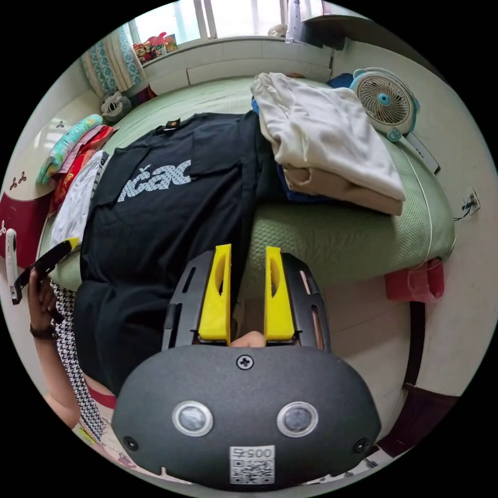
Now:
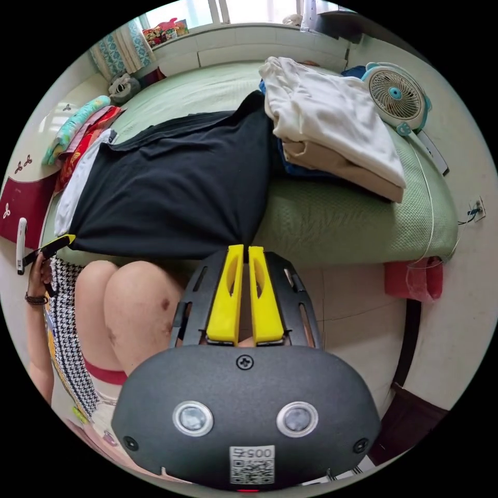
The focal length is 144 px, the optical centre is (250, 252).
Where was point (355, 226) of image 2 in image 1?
[357, 245]
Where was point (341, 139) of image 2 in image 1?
[344, 162]
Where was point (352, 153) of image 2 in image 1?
[355, 175]
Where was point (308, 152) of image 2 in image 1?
[313, 179]
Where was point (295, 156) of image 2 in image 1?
[300, 185]
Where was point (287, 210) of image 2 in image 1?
[290, 236]
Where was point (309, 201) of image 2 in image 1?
[312, 225]
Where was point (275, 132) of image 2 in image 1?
[276, 158]
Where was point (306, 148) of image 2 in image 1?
[311, 176]
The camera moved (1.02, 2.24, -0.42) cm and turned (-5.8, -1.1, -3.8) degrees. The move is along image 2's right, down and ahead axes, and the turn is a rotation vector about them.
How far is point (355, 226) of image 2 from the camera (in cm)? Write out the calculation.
Same point in image 1: (357, 245)
Lens distortion: too large to triangulate
Estimated depth ≈ 19.8 cm
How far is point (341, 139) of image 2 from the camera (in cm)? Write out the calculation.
Same point in image 1: (344, 162)
Lens distortion: too large to triangulate
Estimated depth ≈ 11.1 cm
